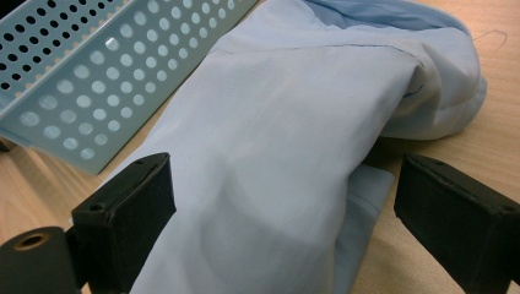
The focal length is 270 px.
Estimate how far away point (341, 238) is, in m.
0.128
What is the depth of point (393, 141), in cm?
16.2
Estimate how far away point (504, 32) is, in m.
0.179
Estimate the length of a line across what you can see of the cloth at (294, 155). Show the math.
Real size ≈ 13.9 cm
Edge pixels: (189, 80), (377, 215)
Size in the image = √((377 − 189)² + (215 − 80)²) = 231 px
